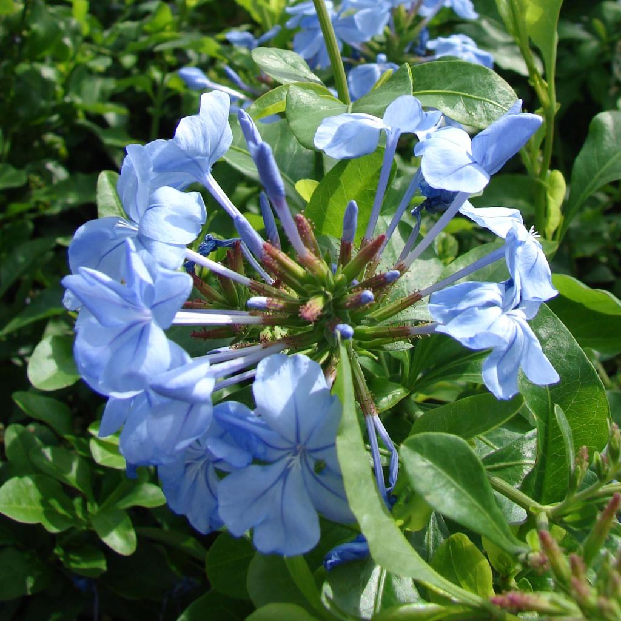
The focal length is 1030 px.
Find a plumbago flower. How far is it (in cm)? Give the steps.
Location: (285, 318)
Opposite edges: (102, 427), (537, 127)
Size in pixels = sqrt((537 - 102)**2 + (427 - 127)**2) = 528 px
Physical size ~ 8.9 cm
Distance from the camera = focal length * physical size / size in pixels = 1030 * 8.9 / 528 = 17.4 cm
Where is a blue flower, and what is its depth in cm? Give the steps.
Location: (287, 460)
Opposite edges: (276, 551), (299, 356)
Size in pixels = sqrt((299 - 276)**2 + (551 - 356)**2) = 196 px
Physical size ~ 3.1 cm
Distance from the camera = focal length * physical size / size in pixels = 1030 * 3.1 / 196 = 16.3 cm
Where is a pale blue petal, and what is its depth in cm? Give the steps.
Location: (349, 135)
Opposite edges: (315, 140), (385, 128)
Size in pixels = sqrt((385 - 315)**2 + (140 - 128)**2) = 71 px
Physical size ~ 1.3 cm
Distance from the camera = focal length * physical size / size in pixels = 1030 * 1.3 / 71 = 18.9 cm
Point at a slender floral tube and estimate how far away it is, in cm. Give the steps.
Location: (435, 230)
Opposite edges: (402, 270), (467, 191)
Size in pixels = sqrt((467 - 402)**2 + (270 - 191)**2) = 102 px
Physical size ~ 1.9 cm
Distance from the camera = focal length * physical size / size in pixels = 1030 * 1.9 / 102 = 19.2 cm
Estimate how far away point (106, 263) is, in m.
0.187
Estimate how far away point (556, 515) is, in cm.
17.2
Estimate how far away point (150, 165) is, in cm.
18.2
